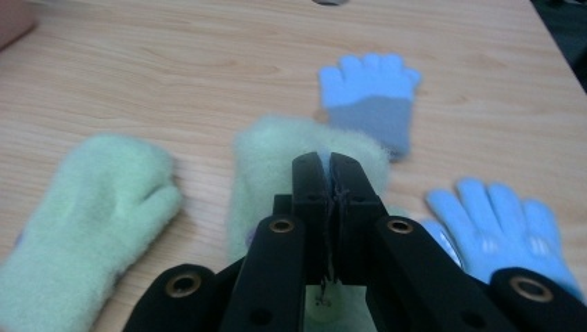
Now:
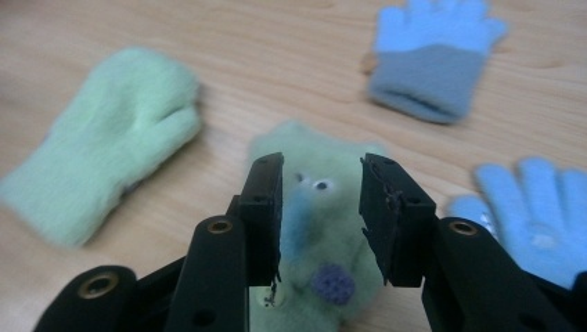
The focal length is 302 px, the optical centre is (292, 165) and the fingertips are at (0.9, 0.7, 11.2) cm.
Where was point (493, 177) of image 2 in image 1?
[440, 200]
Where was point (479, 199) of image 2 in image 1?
[435, 221]
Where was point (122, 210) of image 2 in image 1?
[117, 297]
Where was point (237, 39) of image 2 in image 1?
[198, 110]
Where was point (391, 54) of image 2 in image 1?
[338, 108]
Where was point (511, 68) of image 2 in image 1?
[432, 107]
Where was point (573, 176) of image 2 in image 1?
[497, 188]
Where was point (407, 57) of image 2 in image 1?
[352, 109]
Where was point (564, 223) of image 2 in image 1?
[500, 229]
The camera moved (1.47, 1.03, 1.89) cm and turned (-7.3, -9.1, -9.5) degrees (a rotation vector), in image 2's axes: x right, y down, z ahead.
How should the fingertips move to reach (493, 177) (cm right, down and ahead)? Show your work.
Match in image 1: (440, 200)
Lens distortion: small
Corrected for the turn = (440, 200) rotated by (7.3, 9.1, 9.5) degrees = (497, 193)
Shift in y = 193 - 177 = 16 px
Pixels from centre = 193 - 165 = 28 px
Depth = (focal length · move down - pixels from centre · move ahead) / shift = (302 · 1.03 - 28 · 1.89) / 16 = (311.06 - 52.92) / 16 = 258.14 / 16 = 16.1 cm
Right of the camera = (x - centre x) · depth / focal length = (493 - 292) · 16.1 / 302 = 10.7 cm
Down from the camera = (y - centre y) · depth / focal length = (177 - 165) · 16.1 / 302 = 0.6 cm
From the fingertips = (right, down, depth) - fingertips = (10.7, 0.6, 16.1) - (0.9, 0.7, 11.2) = (9.8, -0.1, 4.9) cm
Between the fingers? no
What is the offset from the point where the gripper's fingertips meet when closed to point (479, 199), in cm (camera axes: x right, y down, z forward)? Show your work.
Match in image 1: (435, 221)
Lens distortion: small
Corrected for the turn = (435, 221) rotated by (7.3, 9.1, 9.5) degrees = (486, 214)
Shift in y = 214 - 199 = 15 px
Pixels from centre = 214 - 165 = 49 px
Depth = (focal length · move down - pixels from centre · move ahead) / shift = (302 · 1.03 - 49 · 1.89) / 15 = (311.06 - 92.61) / 15 = 218.45 / 15 = 14.6 cm
Right of the camera = (x - centre x) · depth / focal length = (479 - 292) · 14.6 / 302 = 9.0 cm
Down from the camera = (y - centre y) · depth / focal length = (199 - 165) · 14.6 / 302 = 1.6 cm
From the fingertips = (right, down, depth) - fingertips = (9.0, 1.6, 14.6) - (0.9, 0.7, 11.2) = (8.1, 0.9, 3.4) cm
Between the fingers? no
